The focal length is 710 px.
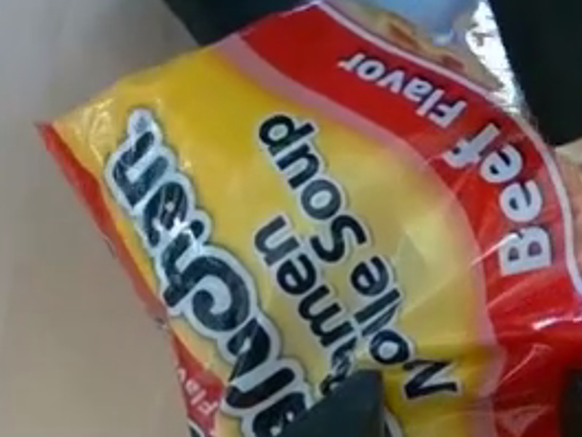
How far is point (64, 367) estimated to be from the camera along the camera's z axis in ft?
0.546

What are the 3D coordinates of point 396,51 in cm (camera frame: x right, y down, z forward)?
(1.9, -2.9, 12.4)

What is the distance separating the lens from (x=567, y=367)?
0.317ft

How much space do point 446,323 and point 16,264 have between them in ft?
0.395

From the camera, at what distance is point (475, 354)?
0.097m

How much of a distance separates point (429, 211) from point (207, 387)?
43mm

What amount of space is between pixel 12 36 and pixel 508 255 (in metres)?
0.167

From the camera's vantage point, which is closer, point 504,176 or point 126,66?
point 504,176

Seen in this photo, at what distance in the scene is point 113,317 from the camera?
0.168m

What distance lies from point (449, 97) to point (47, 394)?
110 millimetres

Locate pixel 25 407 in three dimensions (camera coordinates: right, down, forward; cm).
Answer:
(-5.8, 4.2, 16.5)

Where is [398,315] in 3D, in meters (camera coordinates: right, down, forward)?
(0.016, 0.014, 0.102)

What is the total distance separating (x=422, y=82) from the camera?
120mm

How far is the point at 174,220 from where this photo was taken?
121mm

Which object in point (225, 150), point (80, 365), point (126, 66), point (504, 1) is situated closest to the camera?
point (504, 1)

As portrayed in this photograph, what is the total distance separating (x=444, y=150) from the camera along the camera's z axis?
0.112 m

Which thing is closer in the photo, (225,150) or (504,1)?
(504,1)

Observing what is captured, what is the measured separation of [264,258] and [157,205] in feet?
0.074

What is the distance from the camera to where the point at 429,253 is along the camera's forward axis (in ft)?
0.344

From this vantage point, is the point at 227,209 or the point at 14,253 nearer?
the point at 227,209

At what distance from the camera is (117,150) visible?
13.1 centimetres

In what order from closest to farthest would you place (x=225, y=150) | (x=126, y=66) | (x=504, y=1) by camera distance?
(x=504, y=1), (x=225, y=150), (x=126, y=66)

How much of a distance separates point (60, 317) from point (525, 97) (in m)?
0.117
